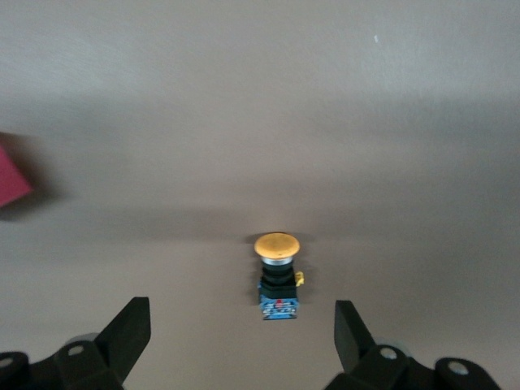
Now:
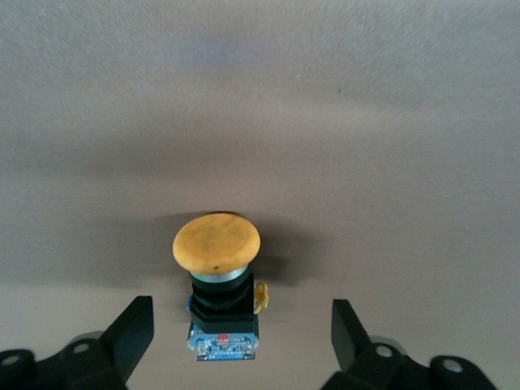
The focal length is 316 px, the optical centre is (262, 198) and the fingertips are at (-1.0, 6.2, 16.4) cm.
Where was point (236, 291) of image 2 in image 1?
[286, 272]
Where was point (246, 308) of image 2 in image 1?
[291, 283]
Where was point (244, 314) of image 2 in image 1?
[291, 286]
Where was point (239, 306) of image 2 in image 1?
[288, 282]
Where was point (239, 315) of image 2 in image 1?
[288, 286]
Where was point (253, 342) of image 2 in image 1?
[296, 305]
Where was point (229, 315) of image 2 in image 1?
[284, 286]
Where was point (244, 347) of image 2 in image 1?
[290, 309]
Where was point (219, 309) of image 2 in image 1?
[277, 283]
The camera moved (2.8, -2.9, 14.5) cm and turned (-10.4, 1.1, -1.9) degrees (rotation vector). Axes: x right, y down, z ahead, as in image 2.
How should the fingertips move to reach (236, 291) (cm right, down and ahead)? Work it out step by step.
Match in image 1: (286, 272)
Lens distortion: small
With the camera's turn undone = (286, 272) rotated by (10.4, -1.1, 1.9) degrees = (278, 214)
Shift in y = 214 − 291 = -77 px
Pixels from centre = 214 − 198 = 16 px
Depth = (focal length × move down − pixels from centre × move ahead) ÷ shift = (316 × (-2.9) − 16 × 14.5) ÷ (-77) = (-916.4 − 232) ÷ (-77) = -1148.4 ÷ (-77) = 14.9 cm
Right of the camera = (x − centre x) × depth ÷ focal length = (236 − 262) × 14.9 ÷ 316 = -1.2 cm
Down from the camera = (y − centre y) × depth ÷ focal length = (291 − 198) × 14.9 ÷ 316 = 4.4 cm
Offset = (right, down, depth) − fingertips = (-1.2, 4.4, 14.9) − (-1.0, 6.2, 16.4) = (-0.2, -1.8, -1.5) cm
Between the fingers? no
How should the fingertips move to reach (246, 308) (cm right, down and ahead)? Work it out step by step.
Match in image 1: (291, 283)
Lens distortion: small
With the camera's turn undone = (291, 283) rotated by (10.4, -1.1, 1.9) degrees = (282, 224)
Shift in y = 224 − 308 = -84 px
Pixels from centre = 224 − 198 = 26 px
Depth = (focal length × move down − pixels from centre × move ahead) ÷ shift = (316 × (-2.9) − 26 × 14.5) ÷ (-84) = (-916.4 − 377) ÷ (-84) = -1293.4 ÷ (-84) = 15.4 cm
Right of the camera = (x − centre x) × depth ÷ focal length = (246 − 262) × 15.4 ÷ 316 = -0.8 cm
Down from the camera = (y − centre y) × depth ÷ focal length = (308 − 198) × 15.4 ÷ 316 = 5.4 cm
Offset = (right, down, depth) − fingertips = (-0.8, 5.4, 15.4) − (-1.0, 6.2, 16.4) = (0.2, -0.8, -1.0) cm
Between the fingers? yes
